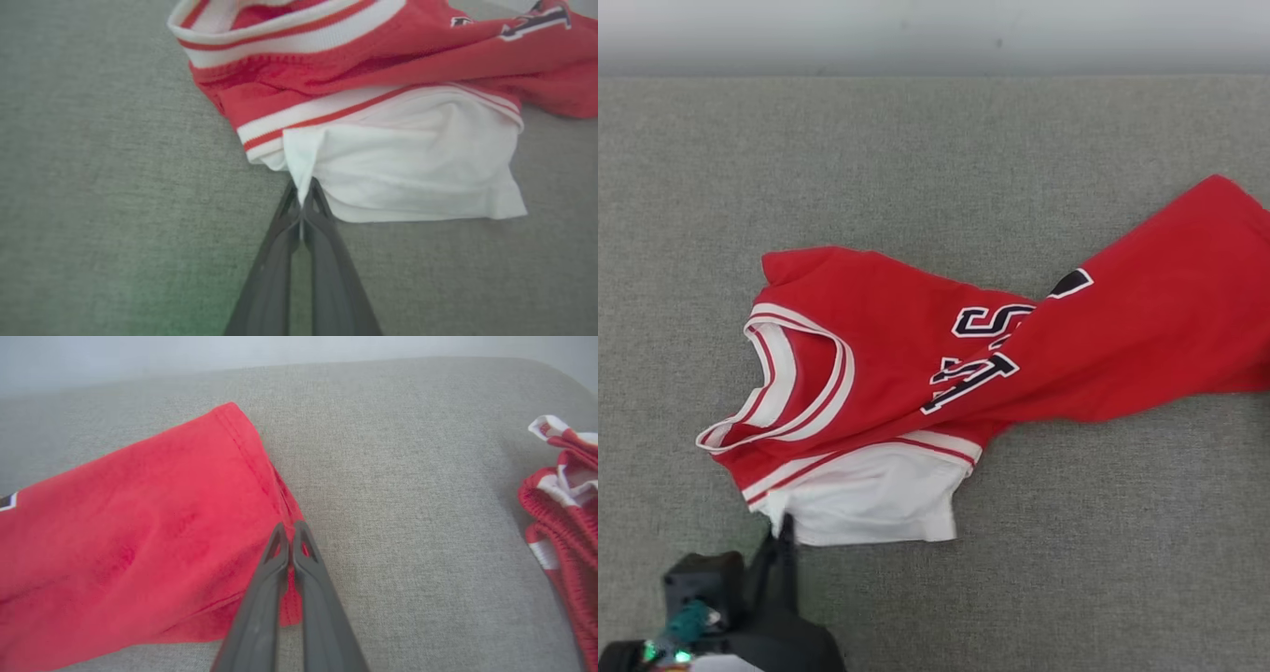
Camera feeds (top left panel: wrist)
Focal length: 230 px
Input: Before I do anything, I need to know how wide the white sleeve at (411, 172) is. [meters] Digits only.
Output: 0.061
